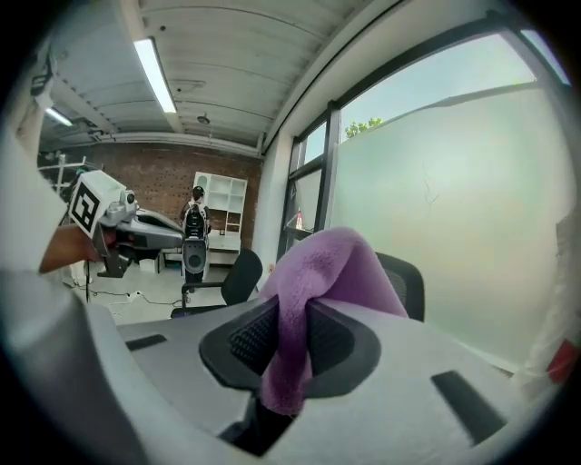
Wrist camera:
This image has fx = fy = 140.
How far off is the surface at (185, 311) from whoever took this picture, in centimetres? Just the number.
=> 77.2
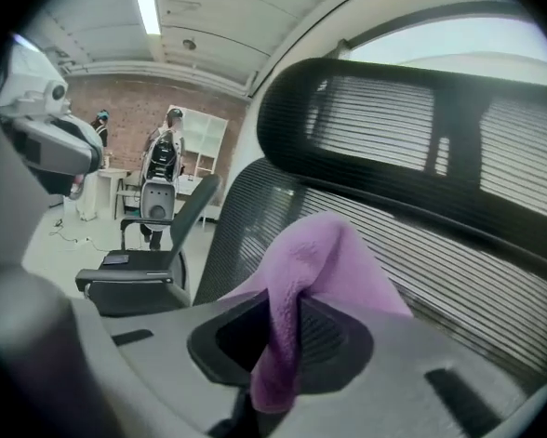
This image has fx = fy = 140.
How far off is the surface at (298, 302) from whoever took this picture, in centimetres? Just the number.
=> 9.3
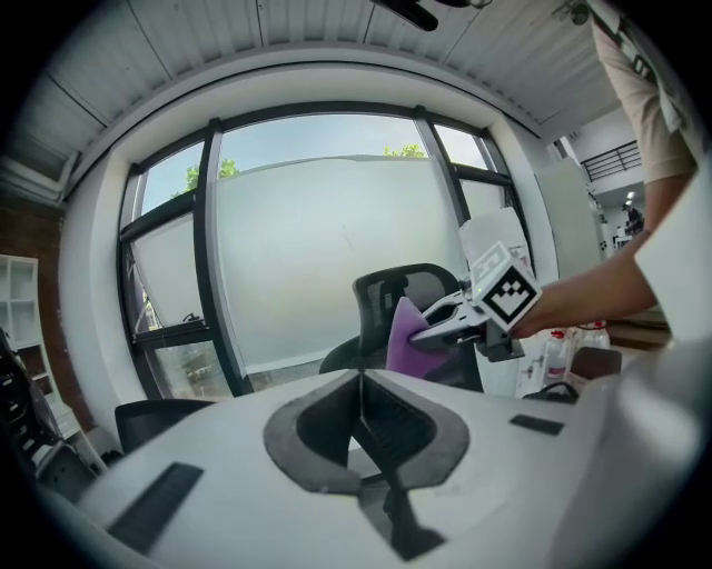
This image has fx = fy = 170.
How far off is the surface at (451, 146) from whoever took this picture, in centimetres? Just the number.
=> 119.0
